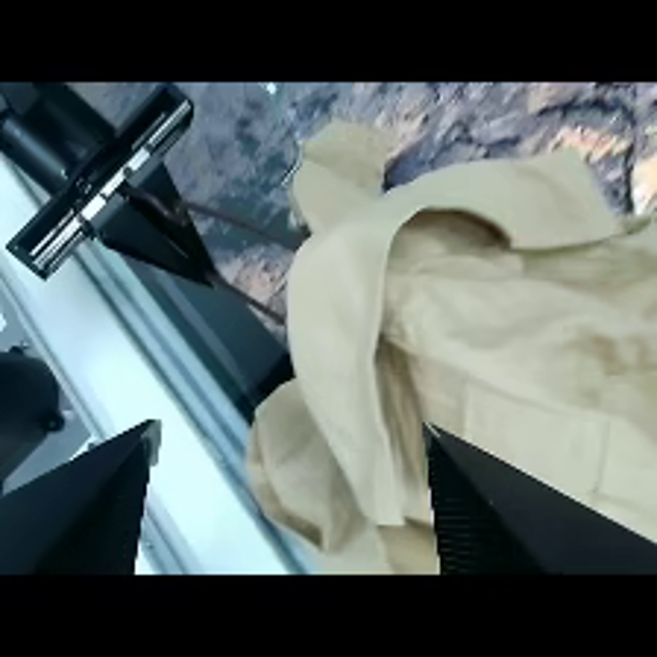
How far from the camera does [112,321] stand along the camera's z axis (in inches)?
27.90

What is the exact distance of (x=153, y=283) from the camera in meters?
0.691

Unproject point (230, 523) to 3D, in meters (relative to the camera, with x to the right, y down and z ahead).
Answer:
(-0.048, 0.140, 0.593)

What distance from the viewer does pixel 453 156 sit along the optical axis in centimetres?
55.6

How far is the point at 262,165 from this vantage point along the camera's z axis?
645 mm

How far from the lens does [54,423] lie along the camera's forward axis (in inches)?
27.37

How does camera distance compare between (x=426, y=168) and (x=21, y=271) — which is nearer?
(x=426, y=168)

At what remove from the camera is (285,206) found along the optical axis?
0.622m

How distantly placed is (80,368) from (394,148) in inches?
15.37

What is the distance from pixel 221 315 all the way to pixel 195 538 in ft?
0.682

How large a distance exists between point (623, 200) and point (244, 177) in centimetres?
33.3

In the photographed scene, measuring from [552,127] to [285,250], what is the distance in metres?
0.239

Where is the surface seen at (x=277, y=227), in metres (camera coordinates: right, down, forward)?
(-0.007, -0.127, 0.621)

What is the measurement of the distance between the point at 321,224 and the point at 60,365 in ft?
1.113

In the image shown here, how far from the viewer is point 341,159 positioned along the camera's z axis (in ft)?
1.950

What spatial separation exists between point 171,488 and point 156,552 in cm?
5.9

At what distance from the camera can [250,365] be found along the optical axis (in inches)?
24.19

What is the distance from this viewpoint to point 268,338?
0.610 meters

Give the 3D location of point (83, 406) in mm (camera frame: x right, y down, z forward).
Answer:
(-208, 43, 696)

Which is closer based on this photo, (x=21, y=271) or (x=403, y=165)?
(x=403, y=165)
